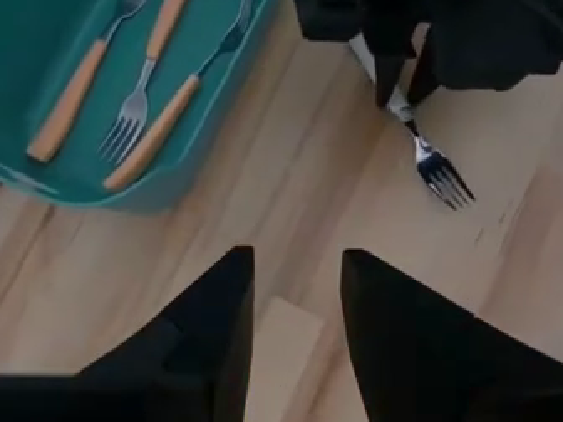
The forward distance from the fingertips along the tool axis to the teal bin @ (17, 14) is 31.9 centimetres.
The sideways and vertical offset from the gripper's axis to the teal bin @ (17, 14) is 18.9 centimetres to the left and 3.8 centimetres up.
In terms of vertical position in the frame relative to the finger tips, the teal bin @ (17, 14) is further up.
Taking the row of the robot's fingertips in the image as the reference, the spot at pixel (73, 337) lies below it.
